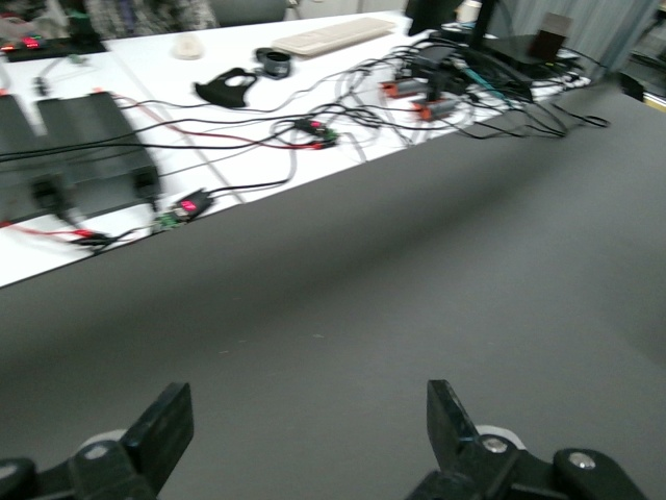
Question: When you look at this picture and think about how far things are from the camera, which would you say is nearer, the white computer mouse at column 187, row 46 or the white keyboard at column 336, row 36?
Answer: the white computer mouse

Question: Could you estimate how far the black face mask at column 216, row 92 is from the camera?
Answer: 83.0 centimeters

